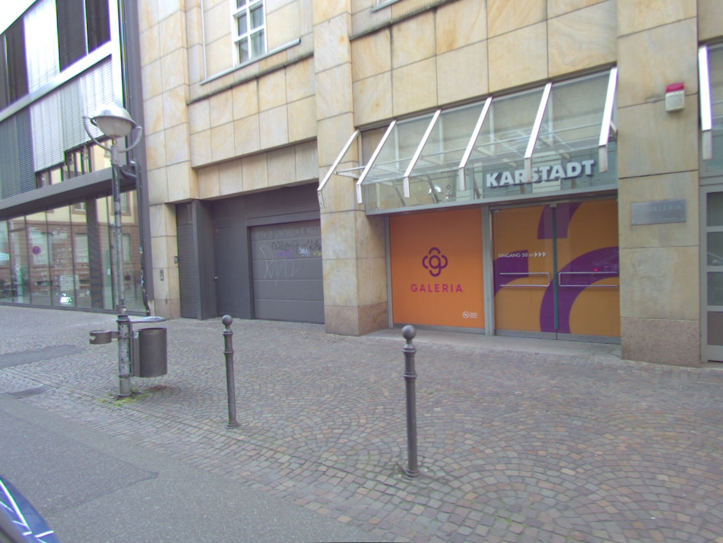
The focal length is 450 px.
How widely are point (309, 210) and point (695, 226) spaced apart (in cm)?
699

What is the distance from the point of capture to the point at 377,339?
8191mm

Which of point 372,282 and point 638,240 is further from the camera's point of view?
point 372,282

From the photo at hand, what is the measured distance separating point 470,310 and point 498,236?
1.41 meters

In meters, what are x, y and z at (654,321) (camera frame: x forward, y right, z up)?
(5.73, 3.74, -0.61)

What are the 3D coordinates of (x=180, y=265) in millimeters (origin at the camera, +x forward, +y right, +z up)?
(12448, -4984, 167)

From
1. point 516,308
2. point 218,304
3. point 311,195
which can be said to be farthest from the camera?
point 218,304

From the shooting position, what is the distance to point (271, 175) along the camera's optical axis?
10.0 m

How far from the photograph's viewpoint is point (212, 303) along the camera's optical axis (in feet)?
39.6

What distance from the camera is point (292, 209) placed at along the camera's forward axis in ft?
33.9

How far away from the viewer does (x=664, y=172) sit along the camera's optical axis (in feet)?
18.3

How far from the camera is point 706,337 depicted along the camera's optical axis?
5.53m

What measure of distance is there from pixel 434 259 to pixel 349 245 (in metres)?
1.66

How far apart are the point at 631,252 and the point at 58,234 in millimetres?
36813

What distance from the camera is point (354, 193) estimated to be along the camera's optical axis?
27.8 ft

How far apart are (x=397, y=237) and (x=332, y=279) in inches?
62.1

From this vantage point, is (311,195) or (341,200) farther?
(311,195)

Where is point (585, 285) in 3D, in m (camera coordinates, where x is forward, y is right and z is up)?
(7.09, 3.53, -0.21)

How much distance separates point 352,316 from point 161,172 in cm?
721

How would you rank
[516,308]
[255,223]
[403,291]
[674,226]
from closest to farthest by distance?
[674,226], [516,308], [403,291], [255,223]

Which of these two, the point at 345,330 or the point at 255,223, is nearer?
the point at 345,330

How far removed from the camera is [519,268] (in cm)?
778

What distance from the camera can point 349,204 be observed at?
8521 mm
